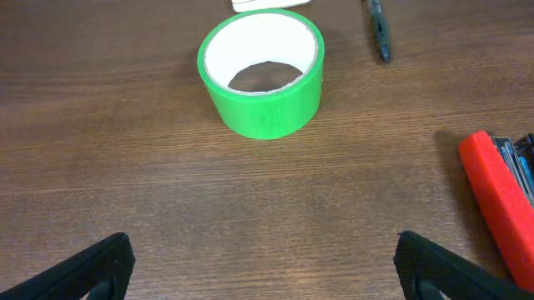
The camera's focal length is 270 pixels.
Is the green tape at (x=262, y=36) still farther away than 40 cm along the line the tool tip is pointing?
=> no
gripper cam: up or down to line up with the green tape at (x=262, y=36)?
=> up
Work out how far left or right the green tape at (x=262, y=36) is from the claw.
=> left by 0.4 cm
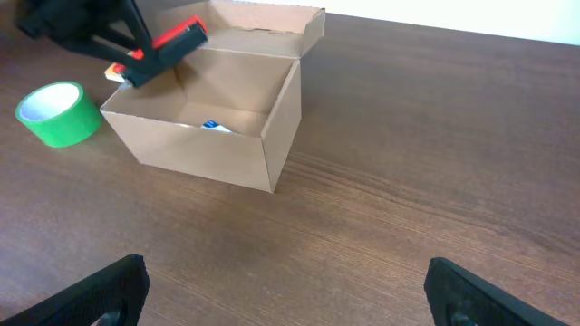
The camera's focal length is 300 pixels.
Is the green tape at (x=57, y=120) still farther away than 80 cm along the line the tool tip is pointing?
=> no
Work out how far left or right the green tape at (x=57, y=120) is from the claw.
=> left by 31.6 cm
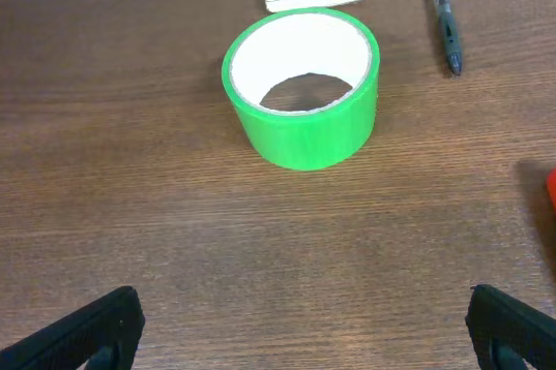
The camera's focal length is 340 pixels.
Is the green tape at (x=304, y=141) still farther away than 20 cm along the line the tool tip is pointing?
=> no
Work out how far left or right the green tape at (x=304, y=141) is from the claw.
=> left by 0.2 cm
